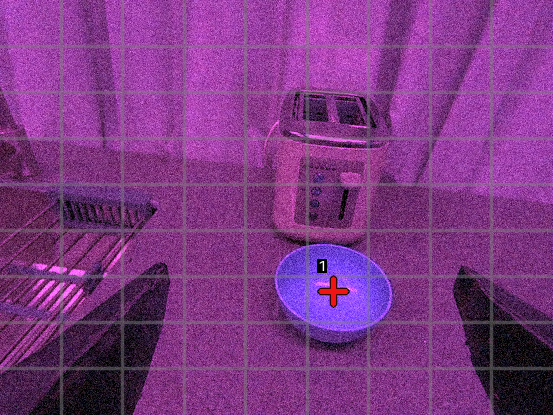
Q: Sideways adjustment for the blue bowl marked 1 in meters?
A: 0.066 m right.
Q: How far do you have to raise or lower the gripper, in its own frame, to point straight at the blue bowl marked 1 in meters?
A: 0.253 m down in the tool frame.
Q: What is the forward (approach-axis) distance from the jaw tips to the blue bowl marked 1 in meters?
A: I'd say 0.264 m.
